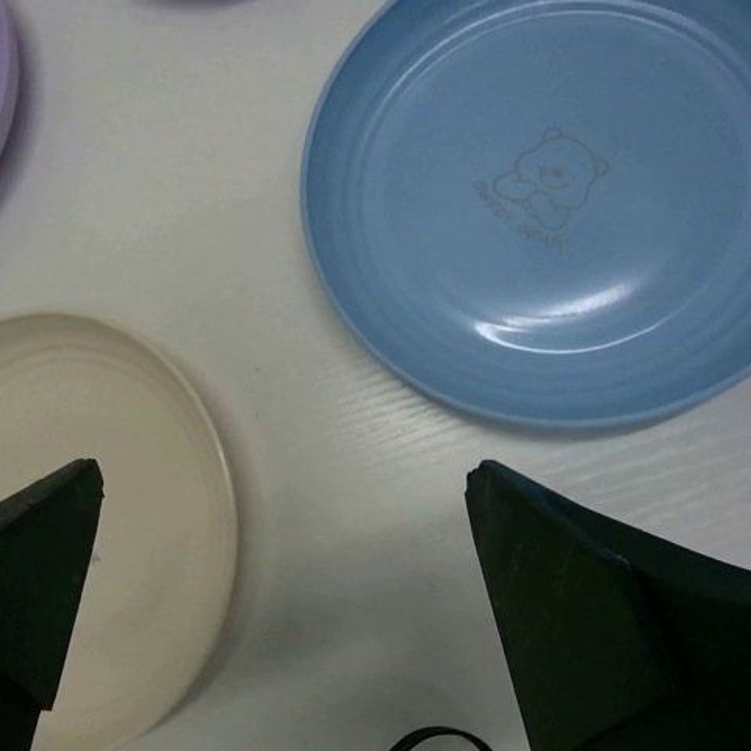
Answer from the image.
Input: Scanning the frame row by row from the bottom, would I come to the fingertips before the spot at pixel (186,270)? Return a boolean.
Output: True.
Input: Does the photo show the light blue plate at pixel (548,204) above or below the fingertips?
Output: Above.
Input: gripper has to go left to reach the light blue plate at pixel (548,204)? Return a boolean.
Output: False
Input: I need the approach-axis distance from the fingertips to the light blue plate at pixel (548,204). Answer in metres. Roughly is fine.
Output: About 0.13 metres.
